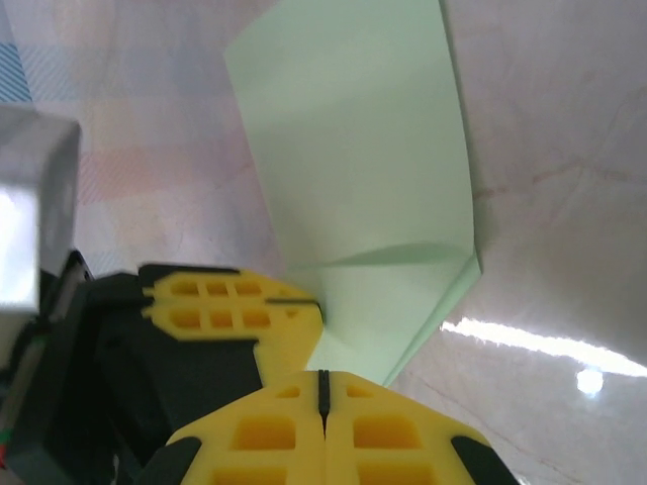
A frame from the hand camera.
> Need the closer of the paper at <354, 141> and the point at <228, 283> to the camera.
Should be the paper at <354, 141>.
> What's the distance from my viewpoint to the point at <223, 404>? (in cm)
About 13.1 centimeters from the camera.
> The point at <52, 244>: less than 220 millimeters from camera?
Yep
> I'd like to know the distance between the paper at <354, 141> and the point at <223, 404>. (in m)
Straight line: 0.098 meters.
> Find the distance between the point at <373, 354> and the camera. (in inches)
The point at <373, 354> sits about 6.1 inches away.
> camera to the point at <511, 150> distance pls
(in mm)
About 97 millimeters from the camera.
